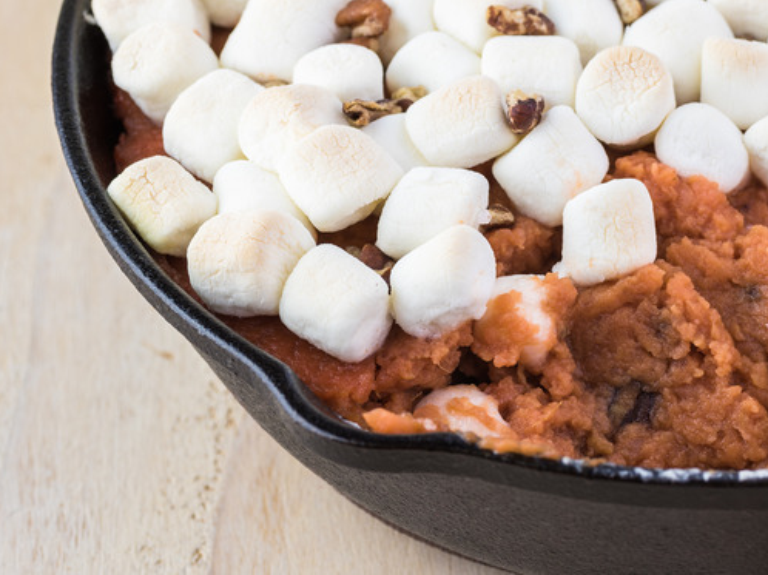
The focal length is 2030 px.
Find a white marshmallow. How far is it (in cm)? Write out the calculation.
Pixel: (336, 176)
Edge pixels: (278, 176), (400, 176)
Size in pixels = 400 − 278 = 122 px
Real size ≈ 1.4 cm
Distance from the camera = focal length × real size / size in pixels = 2030 × 1.4 / 122 = 23.3 cm
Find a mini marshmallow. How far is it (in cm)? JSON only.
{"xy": [289, 16], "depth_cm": 25.6}
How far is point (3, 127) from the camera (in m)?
0.31
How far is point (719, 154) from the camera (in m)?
0.25
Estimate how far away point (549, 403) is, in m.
0.24
